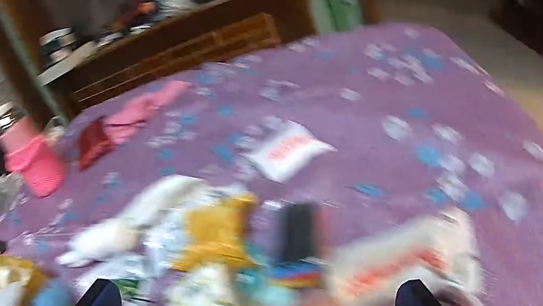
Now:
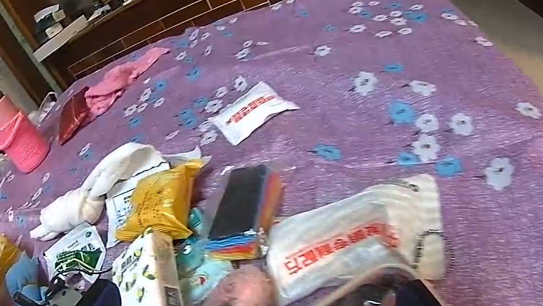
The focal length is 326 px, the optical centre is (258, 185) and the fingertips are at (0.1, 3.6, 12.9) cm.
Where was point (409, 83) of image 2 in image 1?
[432, 126]
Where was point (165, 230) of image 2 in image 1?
[229, 260]
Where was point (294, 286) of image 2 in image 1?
out of view
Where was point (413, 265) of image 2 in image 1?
[456, 282]
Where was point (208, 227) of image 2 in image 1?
[268, 257]
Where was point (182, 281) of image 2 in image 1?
out of view
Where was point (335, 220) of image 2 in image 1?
[388, 249]
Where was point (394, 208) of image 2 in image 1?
[438, 238]
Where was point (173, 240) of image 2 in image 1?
[236, 270]
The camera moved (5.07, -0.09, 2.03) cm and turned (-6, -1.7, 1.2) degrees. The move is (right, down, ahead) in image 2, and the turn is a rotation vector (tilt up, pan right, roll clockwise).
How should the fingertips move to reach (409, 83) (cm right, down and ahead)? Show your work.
Same point in image 1: (432, 126)
Lens distortion: too large to triangulate
Depth ≈ 25.2 cm
Right of the camera ≈ 13.1 cm
Down from the camera ≈ -8.9 cm
From the fingertips = (right, down, depth) - fingertips = (13.1, -8.9, 25.2) - (0.1, 3.6, 12.9) = (13.0, -12.5, 12.3) cm
Between the fingers? no
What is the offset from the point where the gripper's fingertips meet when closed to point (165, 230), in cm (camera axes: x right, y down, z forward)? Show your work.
Same point in image 1: (229, 260)
Lens distortion: small
Corrected for the turn = (229, 260) rotated by (6, 1.7, -1.2) degrees = (240, 225)
Parallax in x = 240 - 165 = 75 px
Pixels from centre = 240 - 258 = -18 px
Depth = (focal length × move right - pixels from centre × move ahead) / parallax = (326 × 5.07 - (-18) × 2.03) / 75 = (1652.82 - (-36.54)) / 75 = 1689.36 / 75 = 22.5 cm
Right of the camera ≈ -6.7 cm
Down from the camera ≈ 3.2 cm
From the fingertips = (right, down, depth) - fingertips = (-6.7, 3.2, 22.5) - (0.1, 3.6, 12.9) = (-6.8, -0.4, 9.6) cm
Between the fingers? no
